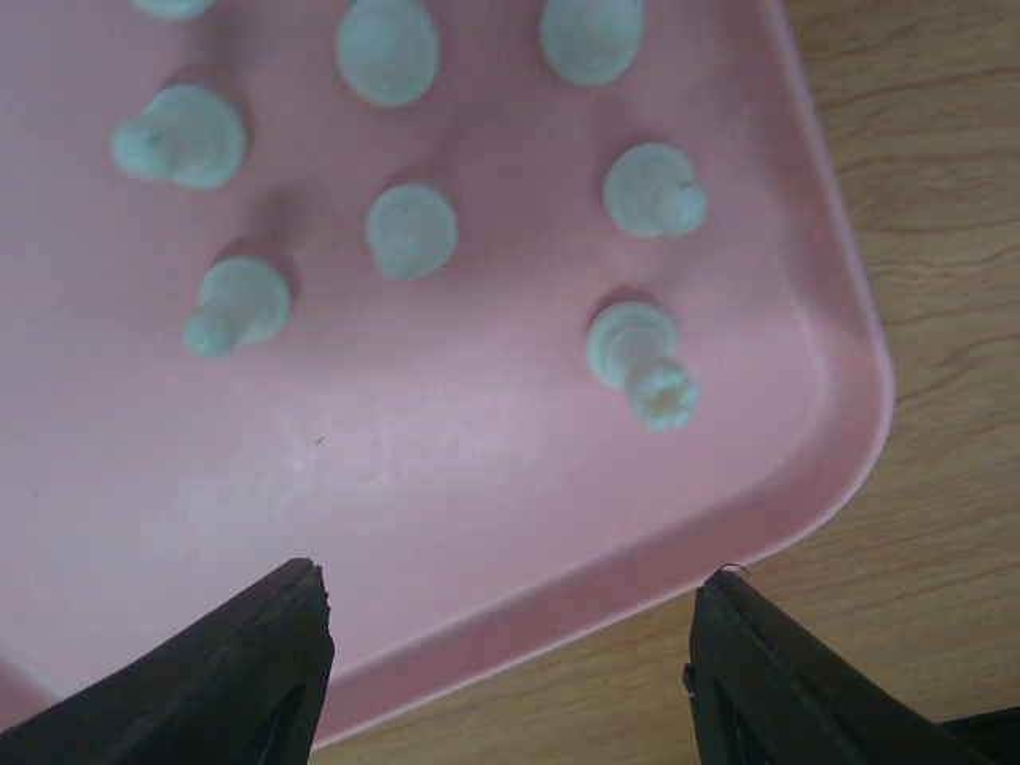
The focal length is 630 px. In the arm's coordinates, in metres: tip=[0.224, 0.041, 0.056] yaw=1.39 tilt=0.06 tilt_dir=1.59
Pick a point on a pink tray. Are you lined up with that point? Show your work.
Pink tray: at (423, 439)
Spot straight below the gripper: (508, 450)
Gap right in the picture ≈ -0.019 m
Gap up in the picture ≈ 0.004 m
Picture right, in the arm's axes = (cos(yaw), sin(yaw)) = (cos(1.39), sin(1.39)) = (0.180, 0.984)
Picture up, in the arm's axes = (-sin(yaw), cos(yaw)) = (-0.984, 0.180)
Move = gap right * picture right + gap up * picture up = -0.019 * (0.180, 0.984) + 0.004 * (-0.984, 0.180) = (-0.007, -0.018) m
Goal = tip + move = (0.224, 0.041) + (-0.007, -0.018) = (0.217, 0.023) m
Distance to move = sqrt((-0.007)^2 + (-0.018)^2) = 0.019 m
Lined up (within 0.02 m)? 0.019 < 0.02, so yes
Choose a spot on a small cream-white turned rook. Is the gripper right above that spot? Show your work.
Small cream-white turned rook: at (631, 338)
Spot straight below the gripper: (508, 450)
Gap right in the picture ≈ 0.022 m
Gap up in the picture ≈ 0.028 m
Picture right, in the arm's axes = (cos(yaw), sin(yaw)) = (cos(1.39), sin(1.39)) = (0.180, 0.984)
Picture up, in the arm's axes = (-sin(yaw), cos(yaw)) = (-0.984, 0.180)
Move = gap right * picture right + gap up * picture up = 0.022 * (0.180, 0.984) + 0.028 * (-0.984, 0.180) = (-0.024, 0.027) m
Goal = tip + move = (0.224, 0.041) + (-0.024, 0.027) = (0.200, 0.068) m
Distance to move = sqrt((-0.024)^2 + 0.027^2) = 0.036 m
Lined up (within 0.02 m)? 0.036 >= 0.02, so no
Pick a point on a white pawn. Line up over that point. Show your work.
White pawn: at (188, 142)
Spot straight below the gripper: (508, 450)
Gap right in the picture ≈ -0.050 m
Gap up in the picture ≈ 0.064 m
Picture right, in the arm's axes = (cos(yaw), sin(yaw)) = (cos(1.39), sin(1.39)) = (0.180, 0.984)
Picture up, in the arm's axes = (-sin(yaw), cos(yaw)) = (-0.984, 0.180)
Move = gap right * picture right + gap up * picture up = -0.050 * (0.180, 0.984) + 0.064 * (-0.984, 0.180) = (-0.072, -0.038) m
Goal = tip + move = (0.224, 0.041) + (-0.072, -0.038) = (0.152, 0.003) m
Distance to move = sqrt((-0.072)^2 + (-0.038)^2) = 0.081 m
Already lined up (within 0.02 m)? 0.081 >= 0.02, so no
